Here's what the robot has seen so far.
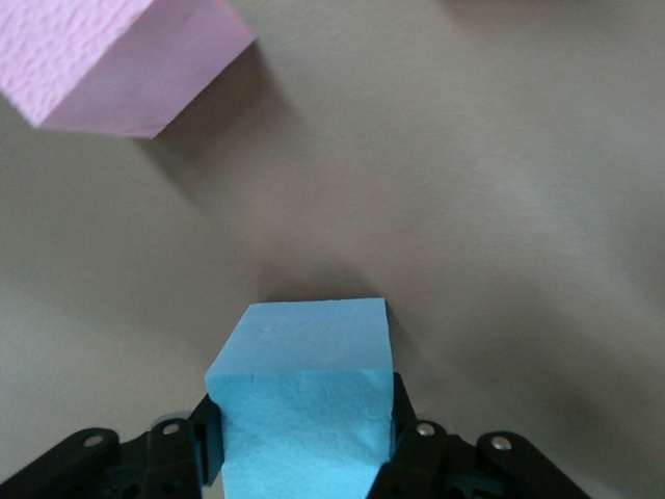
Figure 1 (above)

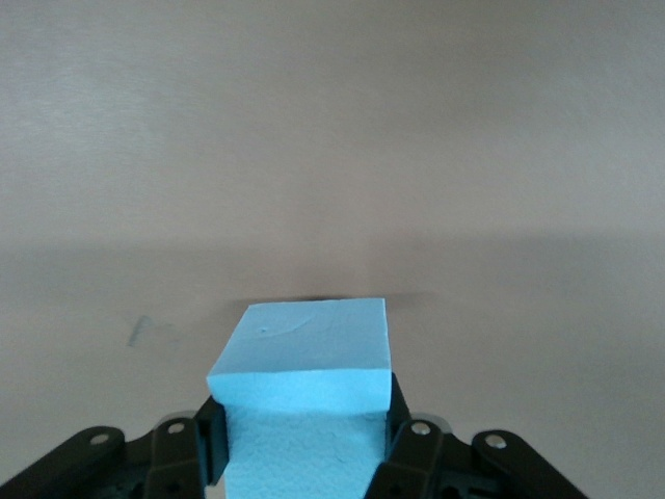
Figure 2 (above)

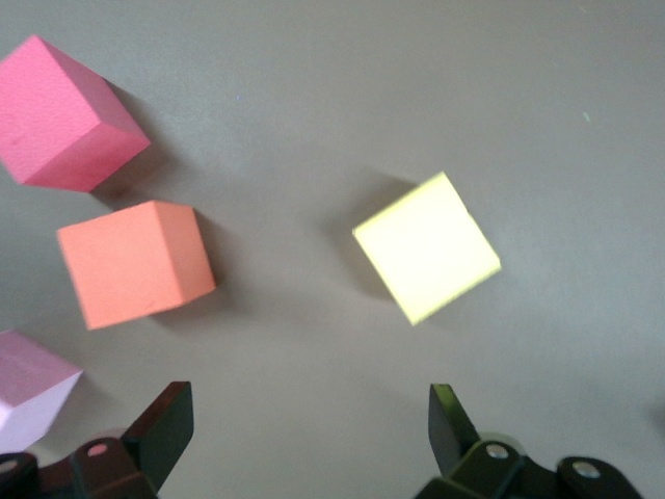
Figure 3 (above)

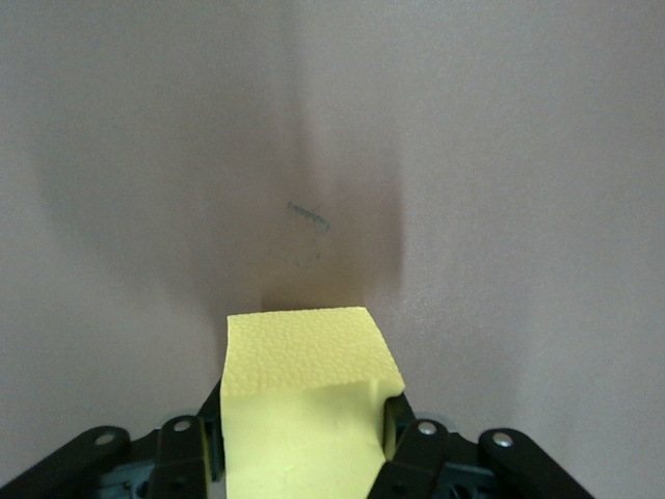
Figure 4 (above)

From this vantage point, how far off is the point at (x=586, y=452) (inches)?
roughly 8.0 inches
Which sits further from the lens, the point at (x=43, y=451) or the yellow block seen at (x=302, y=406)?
the point at (x=43, y=451)
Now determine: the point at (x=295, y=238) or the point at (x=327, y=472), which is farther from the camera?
the point at (x=295, y=238)
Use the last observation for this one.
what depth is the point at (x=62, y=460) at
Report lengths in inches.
roughly 3.6 inches
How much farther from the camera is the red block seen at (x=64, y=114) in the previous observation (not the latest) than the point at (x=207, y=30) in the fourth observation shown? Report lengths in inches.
3.0 inches
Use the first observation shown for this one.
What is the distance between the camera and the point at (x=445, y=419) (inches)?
roughly 7.5 inches
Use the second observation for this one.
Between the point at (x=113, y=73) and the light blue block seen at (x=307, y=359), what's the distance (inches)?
roughly 6.5 inches
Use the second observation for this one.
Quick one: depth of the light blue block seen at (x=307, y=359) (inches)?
roughly 5.1 inches
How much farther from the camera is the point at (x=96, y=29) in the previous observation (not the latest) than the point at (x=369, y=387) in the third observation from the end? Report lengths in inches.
6.3 inches
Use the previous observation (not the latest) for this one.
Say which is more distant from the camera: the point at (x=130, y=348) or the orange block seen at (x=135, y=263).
the point at (x=130, y=348)
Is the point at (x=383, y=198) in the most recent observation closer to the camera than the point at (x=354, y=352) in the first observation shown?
no
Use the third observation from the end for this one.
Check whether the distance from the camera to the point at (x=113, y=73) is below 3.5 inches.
no
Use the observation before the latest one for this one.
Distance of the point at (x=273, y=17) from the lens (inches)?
roughly 11.0 inches
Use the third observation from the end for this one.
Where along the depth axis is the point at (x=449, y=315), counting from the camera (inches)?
roughly 8.6 inches
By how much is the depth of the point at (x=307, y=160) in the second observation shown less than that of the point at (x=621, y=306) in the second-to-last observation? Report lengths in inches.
3.4 inches
